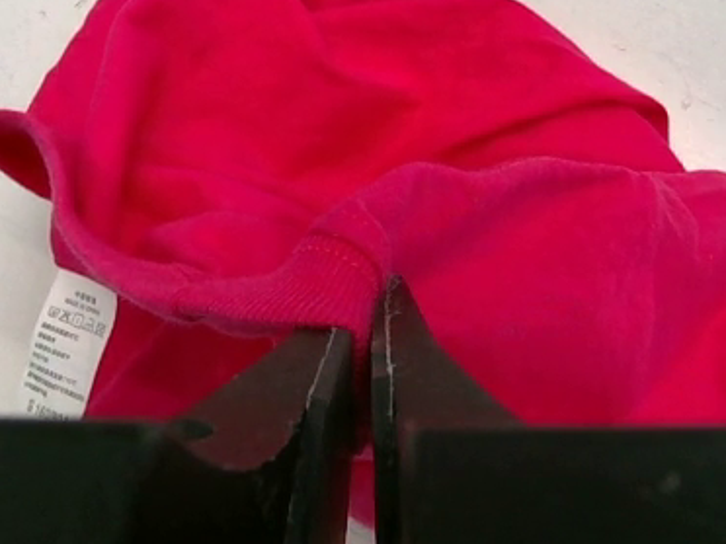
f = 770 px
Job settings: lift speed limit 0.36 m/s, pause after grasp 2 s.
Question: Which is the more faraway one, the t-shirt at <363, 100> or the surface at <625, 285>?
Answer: the t-shirt at <363, 100>

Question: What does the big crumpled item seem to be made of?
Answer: soft knitted fabric

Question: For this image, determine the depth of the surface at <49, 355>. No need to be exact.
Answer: approximately 31 cm

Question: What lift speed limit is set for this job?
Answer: 0.36 m/s

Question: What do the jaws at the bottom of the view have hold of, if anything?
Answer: the ribbed edge of a garment

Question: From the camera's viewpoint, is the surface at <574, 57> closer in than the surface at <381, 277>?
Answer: no

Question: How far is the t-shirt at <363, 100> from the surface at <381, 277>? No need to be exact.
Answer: approximately 18 cm

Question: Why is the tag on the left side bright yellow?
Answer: The tag isn't yellow; it is white with dark printing.

